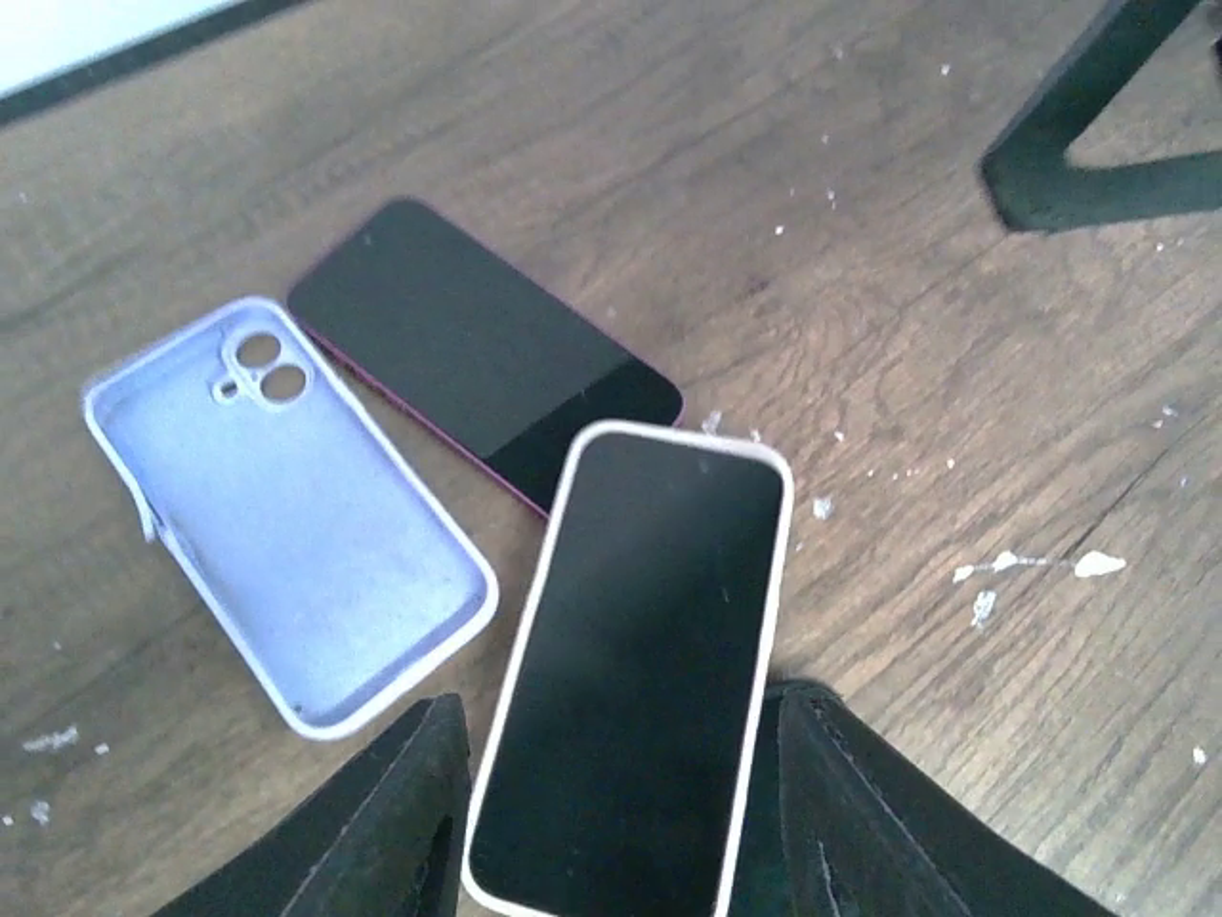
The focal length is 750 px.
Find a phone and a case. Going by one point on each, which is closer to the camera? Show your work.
Phone: at (608, 797), depth ≈ 21.3 cm
Case: at (333, 568), depth ≈ 24.8 cm
Comparison: 21.3 < 24.8
Closer: phone
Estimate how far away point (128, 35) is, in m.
0.35
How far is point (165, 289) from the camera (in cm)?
28.5
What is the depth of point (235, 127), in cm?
31.8
